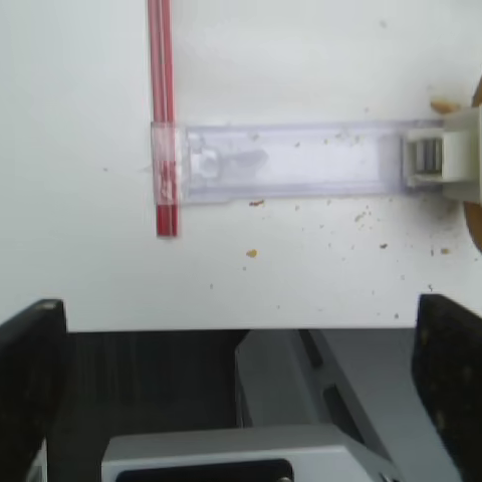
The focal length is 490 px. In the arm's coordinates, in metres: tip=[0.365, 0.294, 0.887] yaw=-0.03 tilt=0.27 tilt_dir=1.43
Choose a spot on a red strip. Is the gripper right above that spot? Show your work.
Red strip: at (156, 24)
Where the gripper would land: (230, 246)
Offset right in the picture ≈ -0.035 m
Offset up in the picture ≈ 0.106 m
Picture right, in the arm's axes = (cos(yaw), sin(yaw)) = (cos(-0.03), sin(-0.03)) = (1.000, -0.030)
Picture up, in the arm's axes = (-sin(yaw), cos(yaw)) = (0.030, 1.000)
Move = offset right × picture right + offset up × picture up = -0.035 × (1.000, -0.030) + 0.106 × (0.030, 1.000) = (-0.032, 0.107) m
Target = tip + move = (0.365, 0.294) + (-0.032, 0.107) = (0.333, 0.401) m
Length of the move = √((-0.032)² + 0.107²) = 0.112 m
Lined up (within 0.02 m)? 0.112 ≥ 0.02, so no
